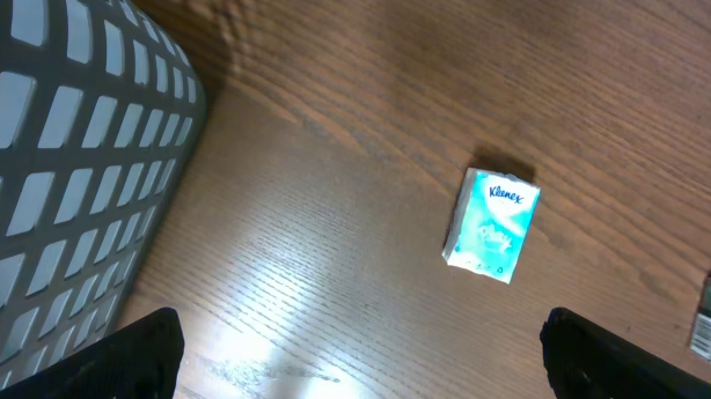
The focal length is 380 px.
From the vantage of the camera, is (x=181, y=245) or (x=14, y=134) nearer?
(x=14, y=134)

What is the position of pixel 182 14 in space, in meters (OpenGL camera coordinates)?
(-0.137, 0.147, -0.296)

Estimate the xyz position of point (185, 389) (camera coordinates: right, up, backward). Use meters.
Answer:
(-0.149, -0.167, -0.330)

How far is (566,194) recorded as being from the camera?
298 millimetres

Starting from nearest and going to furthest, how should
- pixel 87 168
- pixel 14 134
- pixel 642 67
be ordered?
1. pixel 14 134
2. pixel 87 168
3. pixel 642 67

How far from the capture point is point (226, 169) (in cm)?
30.8

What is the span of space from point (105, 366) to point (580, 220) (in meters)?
0.32

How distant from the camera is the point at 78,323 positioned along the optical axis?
0.23m

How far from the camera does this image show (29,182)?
5.44 inches

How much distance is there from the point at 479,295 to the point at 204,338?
0.24 m

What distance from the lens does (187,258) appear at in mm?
318

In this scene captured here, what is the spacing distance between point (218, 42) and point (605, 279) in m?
0.37

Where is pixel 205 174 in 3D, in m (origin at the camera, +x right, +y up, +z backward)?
(-0.123, 0.021, -0.309)

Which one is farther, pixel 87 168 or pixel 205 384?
pixel 205 384

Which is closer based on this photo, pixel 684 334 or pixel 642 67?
pixel 642 67

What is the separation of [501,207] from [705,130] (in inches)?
7.01

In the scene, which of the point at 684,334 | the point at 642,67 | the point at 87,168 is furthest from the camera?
the point at 684,334

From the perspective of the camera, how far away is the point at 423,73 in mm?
293

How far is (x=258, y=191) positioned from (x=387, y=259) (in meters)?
0.12

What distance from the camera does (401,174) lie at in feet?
0.99

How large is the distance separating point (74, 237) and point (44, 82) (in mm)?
86

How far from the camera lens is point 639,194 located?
29.5 centimetres

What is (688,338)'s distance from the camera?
12.01 inches
